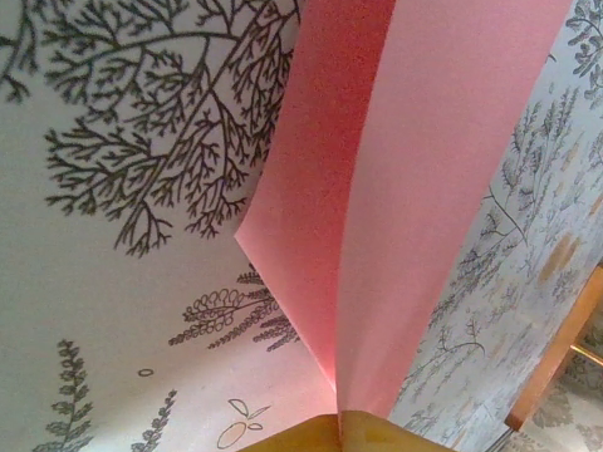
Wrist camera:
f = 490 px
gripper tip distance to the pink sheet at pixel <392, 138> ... 6 centimetres
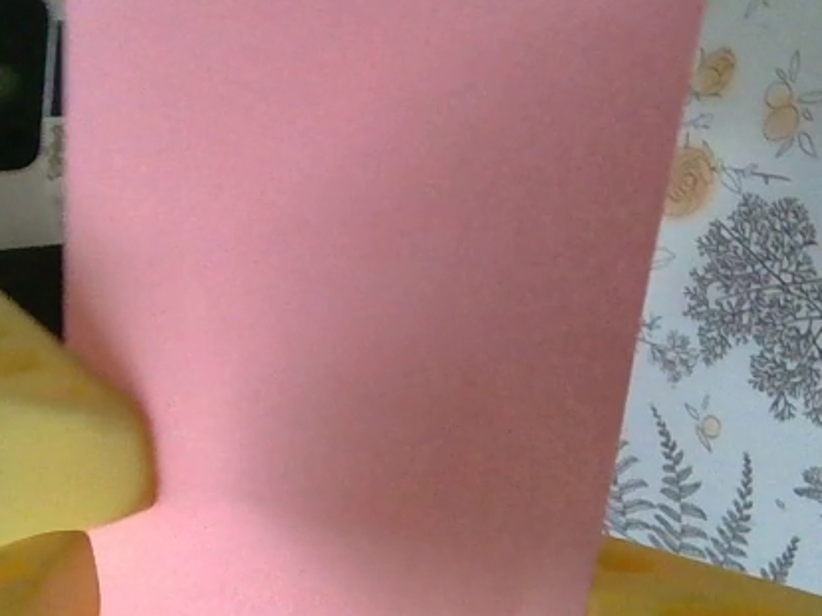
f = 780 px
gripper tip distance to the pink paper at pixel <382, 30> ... 6 centimetres
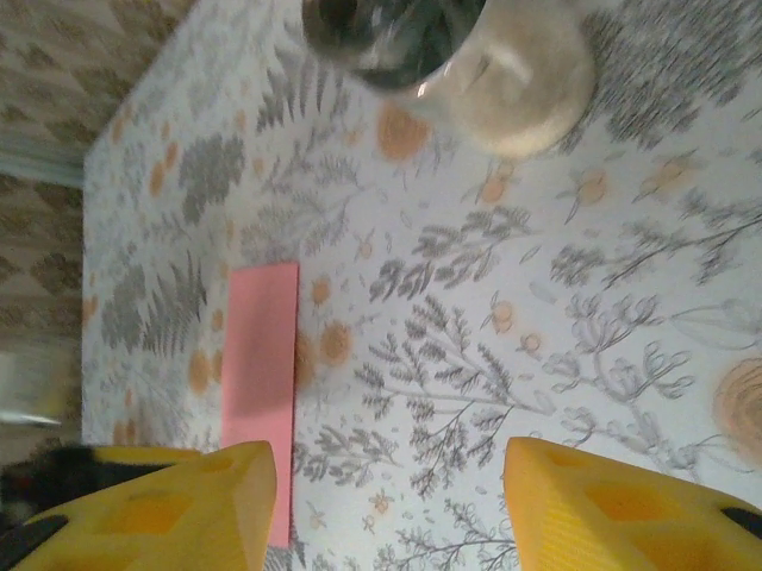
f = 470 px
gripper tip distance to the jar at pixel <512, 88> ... 14 centimetres
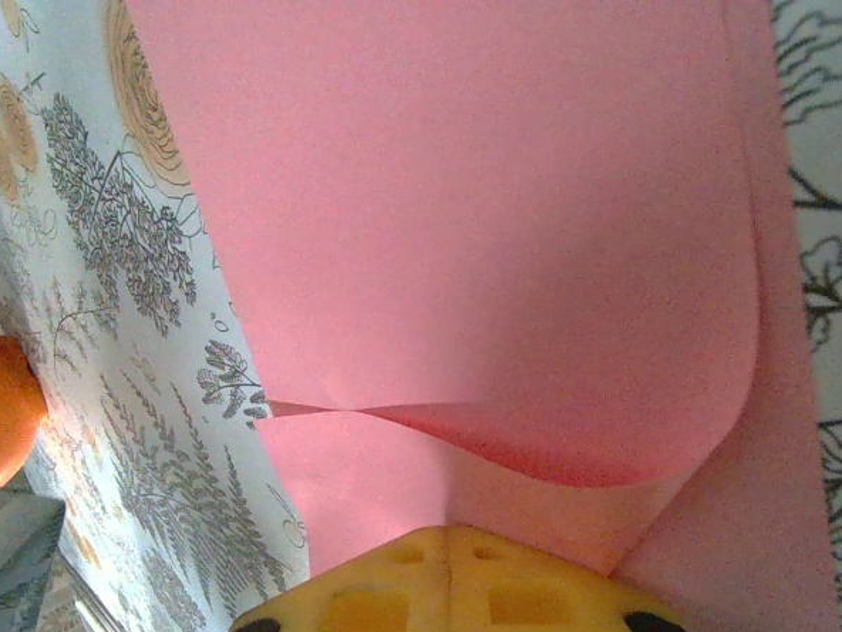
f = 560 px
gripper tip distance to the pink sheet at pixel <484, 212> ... 6 centimetres
